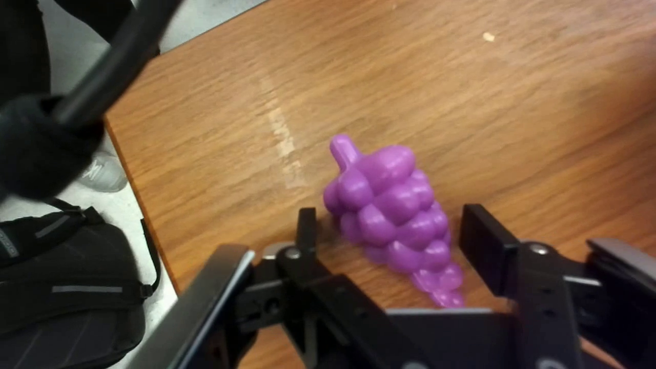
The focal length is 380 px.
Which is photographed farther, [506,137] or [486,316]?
[506,137]

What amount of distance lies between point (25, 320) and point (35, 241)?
15.5cm

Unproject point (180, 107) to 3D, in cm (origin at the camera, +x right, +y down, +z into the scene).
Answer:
(-7.4, -3.9, 18.8)

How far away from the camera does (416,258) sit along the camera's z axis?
0.479 ft

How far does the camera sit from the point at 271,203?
17.9 cm

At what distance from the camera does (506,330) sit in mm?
89

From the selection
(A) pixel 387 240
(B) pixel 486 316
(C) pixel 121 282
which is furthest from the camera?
(C) pixel 121 282

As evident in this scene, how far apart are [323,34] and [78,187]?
99.7cm

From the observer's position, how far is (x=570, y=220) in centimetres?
17.1

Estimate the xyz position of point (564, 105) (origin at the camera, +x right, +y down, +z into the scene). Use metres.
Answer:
(0.111, -0.038, 0.177)

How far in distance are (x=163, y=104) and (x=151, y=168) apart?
0.033 metres

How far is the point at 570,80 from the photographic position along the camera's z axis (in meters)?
0.178

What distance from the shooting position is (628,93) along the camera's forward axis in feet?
0.576

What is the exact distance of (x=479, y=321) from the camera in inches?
3.67

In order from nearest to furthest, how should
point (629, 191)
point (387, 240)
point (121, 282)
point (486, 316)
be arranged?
point (486, 316) → point (387, 240) → point (629, 191) → point (121, 282)

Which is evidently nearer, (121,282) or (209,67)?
(209,67)

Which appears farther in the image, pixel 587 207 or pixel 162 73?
pixel 162 73

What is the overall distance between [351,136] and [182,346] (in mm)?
123

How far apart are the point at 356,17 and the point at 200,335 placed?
163 mm

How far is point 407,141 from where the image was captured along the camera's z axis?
0.590ft

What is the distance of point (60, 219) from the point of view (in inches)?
32.10

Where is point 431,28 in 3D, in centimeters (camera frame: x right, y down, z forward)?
(5.0, -7.8, 18.6)

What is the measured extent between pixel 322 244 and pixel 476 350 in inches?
3.94
